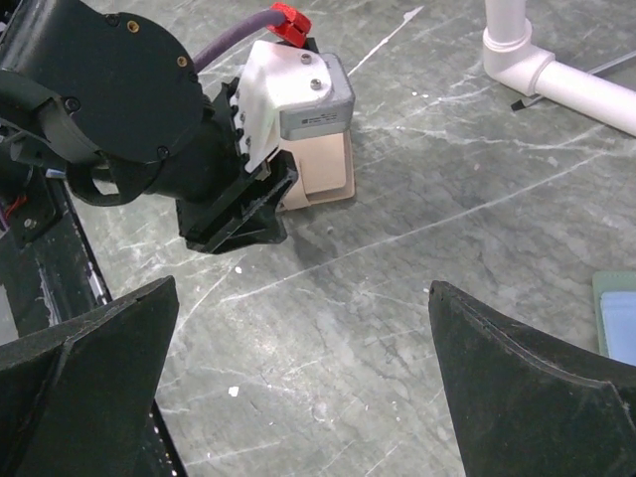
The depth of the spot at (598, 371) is 7.2 cm.
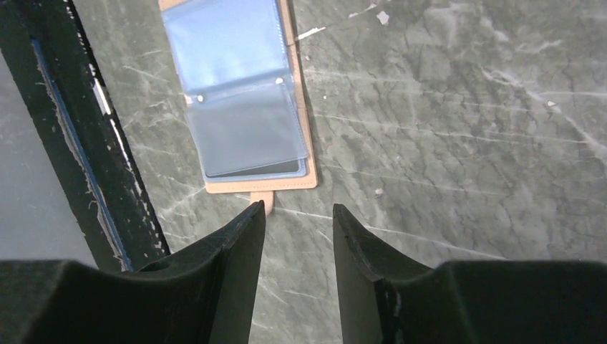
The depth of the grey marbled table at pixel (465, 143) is 18.9 cm.
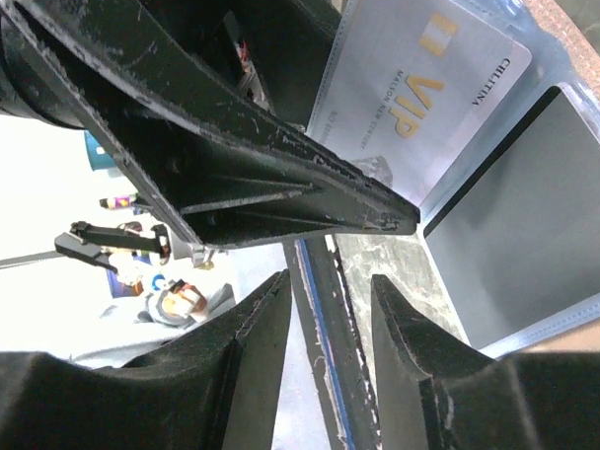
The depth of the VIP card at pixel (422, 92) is 14.1 cm.
